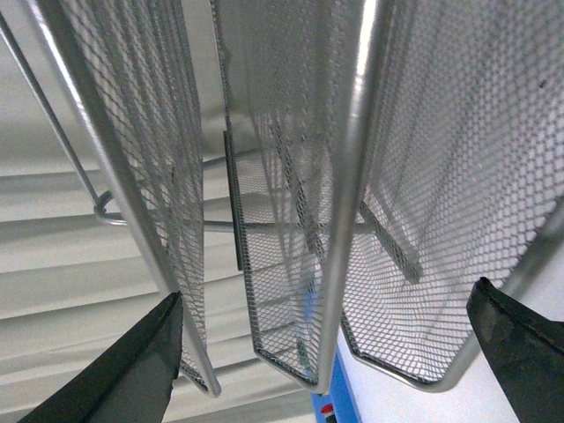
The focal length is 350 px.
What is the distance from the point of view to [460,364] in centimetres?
14.6

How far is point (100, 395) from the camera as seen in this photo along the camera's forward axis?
0.063 metres

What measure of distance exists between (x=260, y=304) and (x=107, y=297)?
17.74 inches

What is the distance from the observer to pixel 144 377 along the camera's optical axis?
0.077 metres

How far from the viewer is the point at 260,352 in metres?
0.222

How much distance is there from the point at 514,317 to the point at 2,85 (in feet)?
1.640

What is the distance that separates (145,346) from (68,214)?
45.1 centimetres

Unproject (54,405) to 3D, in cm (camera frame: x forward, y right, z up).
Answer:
(6.1, -4.0, -3.4)

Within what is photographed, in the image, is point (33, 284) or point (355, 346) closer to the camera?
point (355, 346)

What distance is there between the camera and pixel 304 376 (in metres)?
0.192

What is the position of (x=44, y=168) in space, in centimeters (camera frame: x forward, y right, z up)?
(42.1, -28.8, 5.7)

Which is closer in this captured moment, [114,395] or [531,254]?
[114,395]

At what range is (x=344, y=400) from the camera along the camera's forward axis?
1.805 feet

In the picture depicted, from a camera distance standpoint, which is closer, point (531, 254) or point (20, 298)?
point (531, 254)

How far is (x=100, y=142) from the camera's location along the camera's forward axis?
77mm

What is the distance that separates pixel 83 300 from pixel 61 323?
0.254 ft

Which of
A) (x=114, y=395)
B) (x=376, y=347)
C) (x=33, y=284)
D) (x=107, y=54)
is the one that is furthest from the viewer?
(x=33, y=284)

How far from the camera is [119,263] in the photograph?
1.831 ft

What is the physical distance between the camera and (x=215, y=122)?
471 mm

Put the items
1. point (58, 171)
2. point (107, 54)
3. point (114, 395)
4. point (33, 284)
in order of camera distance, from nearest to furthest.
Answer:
point (114, 395), point (107, 54), point (58, 171), point (33, 284)

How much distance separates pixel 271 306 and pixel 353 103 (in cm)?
19.1

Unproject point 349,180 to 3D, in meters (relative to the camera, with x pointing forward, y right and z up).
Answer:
(0.083, 0.016, 0.008)

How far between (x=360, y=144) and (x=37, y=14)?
6.6 centimetres
